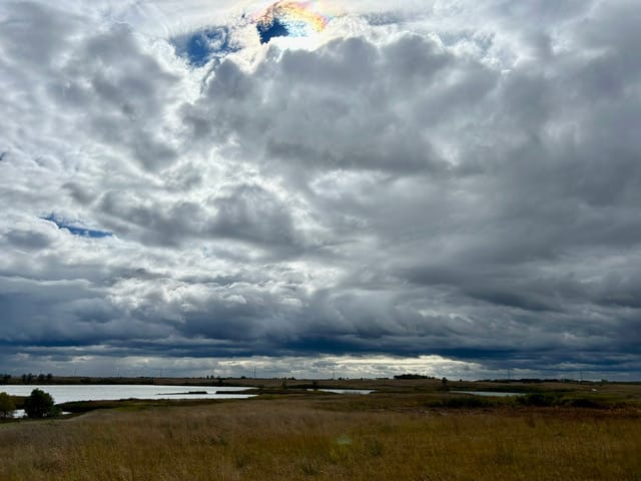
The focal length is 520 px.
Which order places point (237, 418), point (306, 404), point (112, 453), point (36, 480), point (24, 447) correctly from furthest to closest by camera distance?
point (306, 404)
point (237, 418)
point (24, 447)
point (112, 453)
point (36, 480)

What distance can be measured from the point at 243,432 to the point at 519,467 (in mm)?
15369

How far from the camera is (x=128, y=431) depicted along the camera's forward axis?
27.1 m

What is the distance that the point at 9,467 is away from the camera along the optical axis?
55.9 ft

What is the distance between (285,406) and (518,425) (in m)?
30.8

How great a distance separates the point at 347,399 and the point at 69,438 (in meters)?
49.0

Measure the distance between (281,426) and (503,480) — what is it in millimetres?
17424

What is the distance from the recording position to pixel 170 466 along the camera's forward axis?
15.6 meters

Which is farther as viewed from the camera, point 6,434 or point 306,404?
point 306,404

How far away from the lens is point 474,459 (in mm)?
15195

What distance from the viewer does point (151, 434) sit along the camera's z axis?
2572 centimetres

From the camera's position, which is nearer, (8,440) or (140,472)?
(140,472)

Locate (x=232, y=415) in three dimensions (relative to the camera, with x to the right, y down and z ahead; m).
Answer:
(-6.25, 12.47, 37.28)

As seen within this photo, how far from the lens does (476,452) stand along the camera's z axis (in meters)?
16.5

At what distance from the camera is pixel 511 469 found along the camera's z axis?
44.6ft

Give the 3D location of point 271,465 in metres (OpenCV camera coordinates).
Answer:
(-1.46, 6.76, 15.71)

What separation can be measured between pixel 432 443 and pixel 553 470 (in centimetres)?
646

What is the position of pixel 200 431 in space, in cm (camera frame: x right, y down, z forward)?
(-610, 973, 2666)

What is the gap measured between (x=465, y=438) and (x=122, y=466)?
42.8ft

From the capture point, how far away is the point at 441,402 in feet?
177

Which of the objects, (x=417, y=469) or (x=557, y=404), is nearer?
(x=417, y=469)

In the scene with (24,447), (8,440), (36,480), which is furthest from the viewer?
(8,440)

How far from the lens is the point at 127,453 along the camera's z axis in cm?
1847
